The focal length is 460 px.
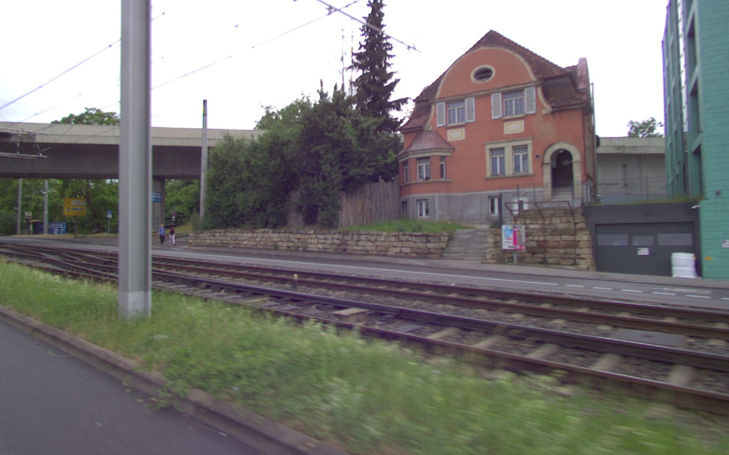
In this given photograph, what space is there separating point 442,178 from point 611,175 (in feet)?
108

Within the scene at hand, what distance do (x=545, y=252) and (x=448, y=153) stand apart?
31.2 ft

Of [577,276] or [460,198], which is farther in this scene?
[460,198]

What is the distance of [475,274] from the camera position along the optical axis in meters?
16.5

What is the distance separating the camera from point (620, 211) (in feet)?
71.8

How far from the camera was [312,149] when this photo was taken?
2943cm

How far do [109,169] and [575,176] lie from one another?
1627 inches

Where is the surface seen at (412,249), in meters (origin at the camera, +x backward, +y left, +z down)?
(-23.36, -2.35, 1.05)

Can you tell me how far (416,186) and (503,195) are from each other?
5260 mm

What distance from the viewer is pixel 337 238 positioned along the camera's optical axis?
2649cm

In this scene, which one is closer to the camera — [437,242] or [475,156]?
[437,242]

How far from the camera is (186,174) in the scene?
4676cm

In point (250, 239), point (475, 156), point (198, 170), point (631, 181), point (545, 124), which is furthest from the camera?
point (631, 181)

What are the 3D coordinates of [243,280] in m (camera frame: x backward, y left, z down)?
(-12.37, 3.26, 1.40)

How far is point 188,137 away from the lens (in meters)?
42.6

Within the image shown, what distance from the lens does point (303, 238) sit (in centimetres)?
2827

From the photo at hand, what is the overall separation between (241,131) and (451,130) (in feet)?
74.8

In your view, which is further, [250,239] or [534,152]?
[250,239]

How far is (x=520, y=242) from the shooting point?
2019 cm

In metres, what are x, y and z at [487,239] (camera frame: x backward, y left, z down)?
(-23.49, -6.09, 0.56)

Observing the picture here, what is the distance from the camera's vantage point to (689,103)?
77.9 feet

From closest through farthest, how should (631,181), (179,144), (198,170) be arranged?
(179,144), (198,170), (631,181)

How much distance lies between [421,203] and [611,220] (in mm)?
10877
